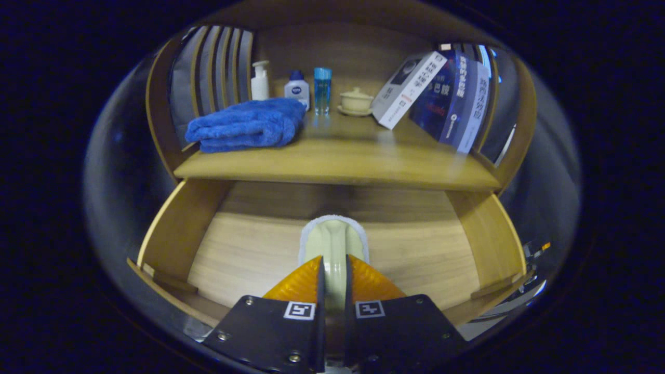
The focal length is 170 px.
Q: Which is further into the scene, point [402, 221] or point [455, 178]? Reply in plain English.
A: point [402, 221]
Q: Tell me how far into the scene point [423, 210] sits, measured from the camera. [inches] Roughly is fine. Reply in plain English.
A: Close to 12 inches.
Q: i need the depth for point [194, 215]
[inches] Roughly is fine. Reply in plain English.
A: Maybe 8 inches.
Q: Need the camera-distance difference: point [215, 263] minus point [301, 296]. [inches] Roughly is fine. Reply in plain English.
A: 5 inches, approximately.
